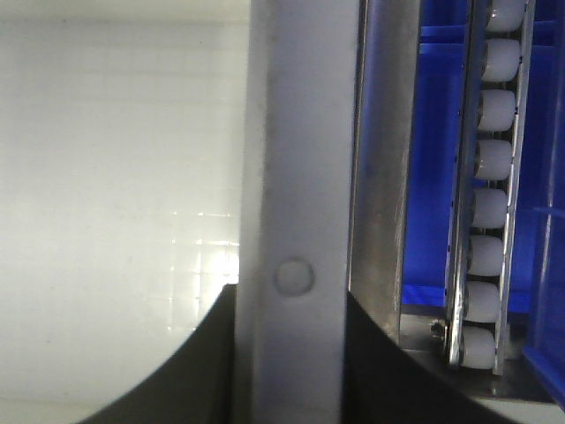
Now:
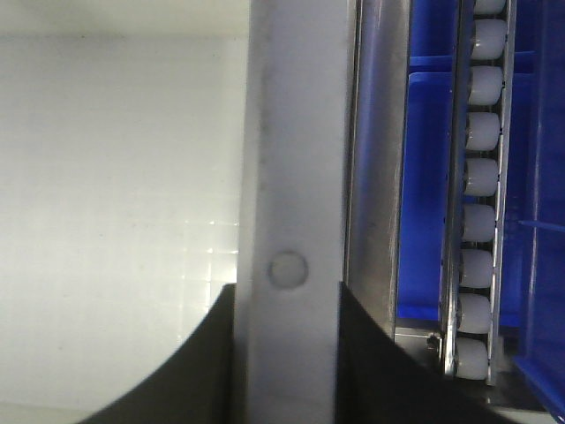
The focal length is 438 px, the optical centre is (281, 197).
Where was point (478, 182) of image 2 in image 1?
[490, 165]
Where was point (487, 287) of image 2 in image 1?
[497, 275]
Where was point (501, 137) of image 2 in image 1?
[517, 117]
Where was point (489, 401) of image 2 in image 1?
[495, 392]
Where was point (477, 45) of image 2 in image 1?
[493, 16]
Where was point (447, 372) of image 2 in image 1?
[452, 361]
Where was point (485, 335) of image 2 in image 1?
[492, 324]
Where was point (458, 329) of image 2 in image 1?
[465, 318]
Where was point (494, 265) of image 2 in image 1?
[504, 252]
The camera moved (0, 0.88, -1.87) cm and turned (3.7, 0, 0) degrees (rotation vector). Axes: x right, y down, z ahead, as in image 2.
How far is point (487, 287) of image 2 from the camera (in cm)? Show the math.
In image 1: (497, 275)
Lens distortion: small
Without the rotation = (497, 275) rotated by (-3.7, 0, 0) degrees = (500, 305)
Disparity in y = 305 - 287 = 18 px
Pixels from centre = 305 - 197 = 108 px
Depth = (focal length * move down - pixels from centre * move ahead) / disparity = (438 * 0.88 - 108 * (-1.87)) / 18 = (385.44 - (-201.96)) / 18 = 587.4 / 18 = 32.6 cm
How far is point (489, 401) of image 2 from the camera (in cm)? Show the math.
In image 1: (495, 392)
Lens distortion: small
Without the rotation = (495, 392) rotated by (-3.7, 0, 0) degrees = (502, 427)
Disparity in y = 427 - 401 = 26 px
Pixels from centre = 427 - 197 = 230 px
Depth = (focal length * move down - pixels from centre * move ahead) / disparity = (438 * 0.88 - 230 * (-1.87)) / 26 = (385.44 - (-430.1)) / 26 = 815.54 / 26 = 31.4 cm
